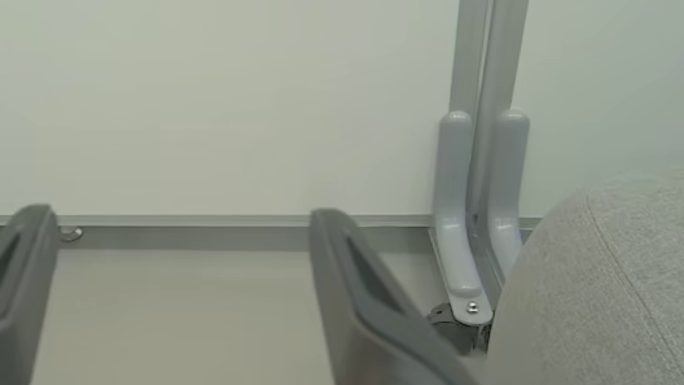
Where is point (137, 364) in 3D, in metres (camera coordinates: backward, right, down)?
(-0.782, -0.255, 0.223)

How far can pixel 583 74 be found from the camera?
863mm

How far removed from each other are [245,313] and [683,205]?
0.547 m

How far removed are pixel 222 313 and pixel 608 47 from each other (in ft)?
1.887

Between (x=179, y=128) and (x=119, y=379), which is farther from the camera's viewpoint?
(x=179, y=128)

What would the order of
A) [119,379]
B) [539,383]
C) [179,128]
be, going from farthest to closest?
[179,128] > [119,379] > [539,383]

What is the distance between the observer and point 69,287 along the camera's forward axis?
90.3 cm

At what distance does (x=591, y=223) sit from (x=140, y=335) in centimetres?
56.7

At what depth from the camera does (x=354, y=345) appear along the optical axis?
0.295ft

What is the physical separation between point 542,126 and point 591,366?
508 mm

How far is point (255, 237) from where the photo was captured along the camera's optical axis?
1.017m

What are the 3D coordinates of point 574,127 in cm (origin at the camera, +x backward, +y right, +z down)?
(-89.8, 27.9, -8.2)

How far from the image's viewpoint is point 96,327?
0.834 metres

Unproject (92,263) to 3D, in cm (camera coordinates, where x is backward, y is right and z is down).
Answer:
(-95.6, -38.9, 11.7)

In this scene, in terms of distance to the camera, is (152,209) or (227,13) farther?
(152,209)

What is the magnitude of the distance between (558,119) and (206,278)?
51.1cm

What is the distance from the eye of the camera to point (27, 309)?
0.084 metres

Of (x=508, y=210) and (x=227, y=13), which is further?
(x=508, y=210)

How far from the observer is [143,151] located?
0.881m

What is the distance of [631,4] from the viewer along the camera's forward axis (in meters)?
0.822

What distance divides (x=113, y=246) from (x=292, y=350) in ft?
1.195

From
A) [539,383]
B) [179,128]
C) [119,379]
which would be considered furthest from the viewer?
[179,128]

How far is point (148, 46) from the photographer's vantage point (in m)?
0.805
